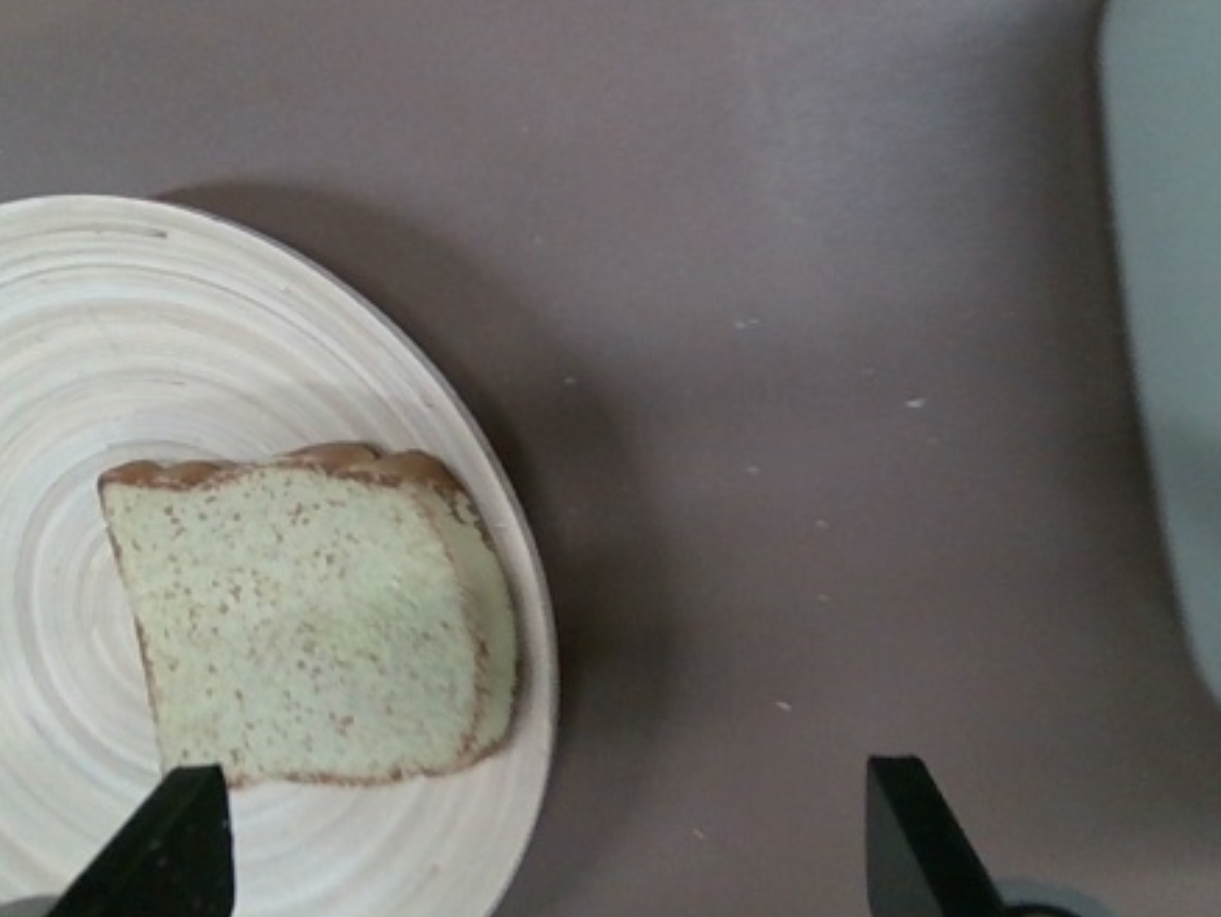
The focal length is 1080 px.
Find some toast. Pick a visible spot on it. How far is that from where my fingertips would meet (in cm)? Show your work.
Where the fingertips would meet: pixel (548, 779), depth ≈ 16.4 cm
Toast: pixel (308, 609), depth ≈ 35.1 cm
Ahead = object depth − fingertip depth = 35.1 − 16.4 = 18.7 cm
Right of the fingertips ≈ -9.1 cm
Down from the fingertips ≈ 1.3 cm
Straight-line distance = √(ahead² + right² + down²) = √(18.7² + (-9.1)² + 1.3²) = 20.8 cm
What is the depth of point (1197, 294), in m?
0.232
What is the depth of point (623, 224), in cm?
34.9
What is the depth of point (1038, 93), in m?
0.316
